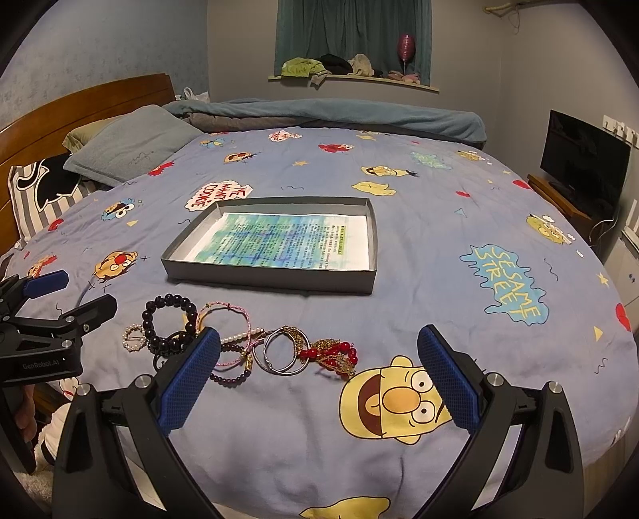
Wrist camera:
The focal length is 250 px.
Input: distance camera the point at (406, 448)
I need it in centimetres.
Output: Approx. 15.6 centimetres.
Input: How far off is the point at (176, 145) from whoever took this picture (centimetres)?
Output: Approx. 91.3 centimetres.
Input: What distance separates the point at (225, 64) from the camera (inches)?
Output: Approx. 68.4 inches.
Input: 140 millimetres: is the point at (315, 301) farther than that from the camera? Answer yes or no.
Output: Yes.
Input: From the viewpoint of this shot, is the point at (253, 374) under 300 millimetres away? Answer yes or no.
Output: Yes.
